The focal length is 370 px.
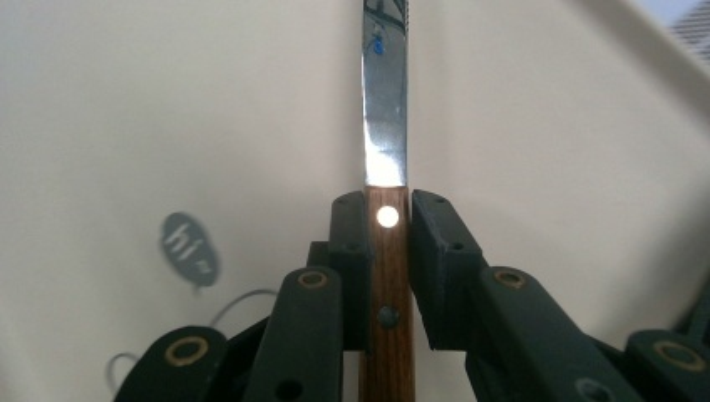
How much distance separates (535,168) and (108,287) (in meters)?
0.169

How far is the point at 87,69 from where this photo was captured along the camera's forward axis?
15.9 cm

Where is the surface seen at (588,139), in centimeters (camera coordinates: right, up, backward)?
(8.7, 2.2, -13.4)

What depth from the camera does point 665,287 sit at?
0.402 feet

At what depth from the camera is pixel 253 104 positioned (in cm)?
14.9

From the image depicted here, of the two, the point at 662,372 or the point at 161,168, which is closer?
the point at 662,372

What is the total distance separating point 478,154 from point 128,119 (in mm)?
144

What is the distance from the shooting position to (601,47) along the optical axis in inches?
5.43

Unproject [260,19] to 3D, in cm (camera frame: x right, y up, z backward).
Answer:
(-4.0, 7.8, -15.6)

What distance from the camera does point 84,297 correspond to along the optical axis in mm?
141

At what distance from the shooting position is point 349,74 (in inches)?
5.81

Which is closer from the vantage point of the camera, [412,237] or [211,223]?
[412,237]

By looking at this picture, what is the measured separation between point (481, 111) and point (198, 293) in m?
0.128

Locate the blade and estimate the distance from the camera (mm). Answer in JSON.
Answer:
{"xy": [382, 101], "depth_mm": 96}

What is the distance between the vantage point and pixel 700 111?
4.99 inches

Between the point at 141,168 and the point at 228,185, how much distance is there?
3.9cm

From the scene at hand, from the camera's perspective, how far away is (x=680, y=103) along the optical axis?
0.129 metres

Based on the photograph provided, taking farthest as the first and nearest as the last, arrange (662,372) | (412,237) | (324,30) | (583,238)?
(324,30), (583,238), (412,237), (662,372)
